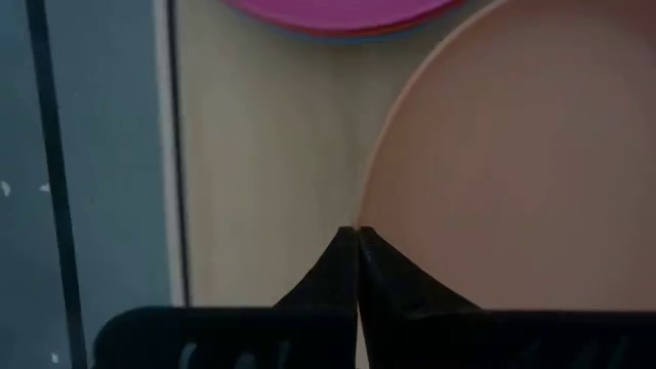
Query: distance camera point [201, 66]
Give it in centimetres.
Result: 18.2
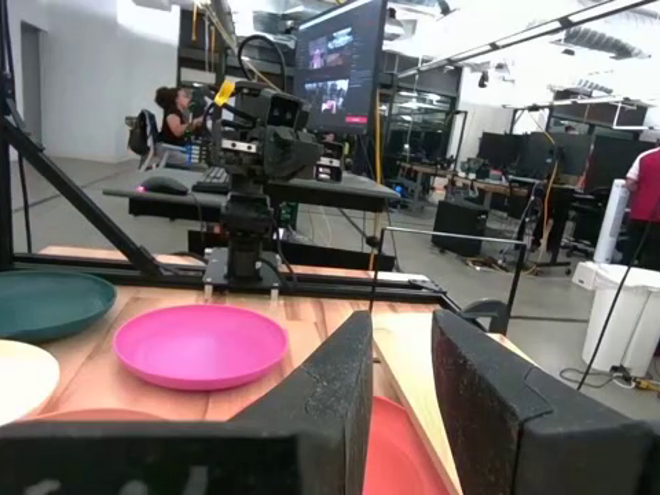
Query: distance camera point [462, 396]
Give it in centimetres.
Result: 8.0
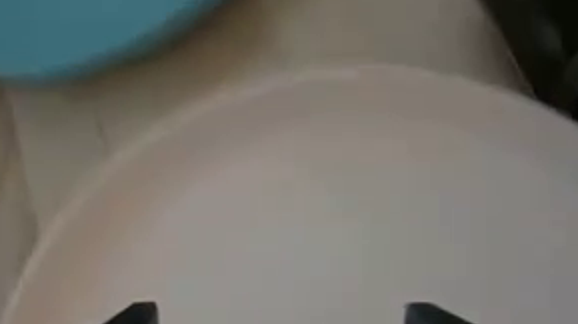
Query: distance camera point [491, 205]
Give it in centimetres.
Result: 17.4
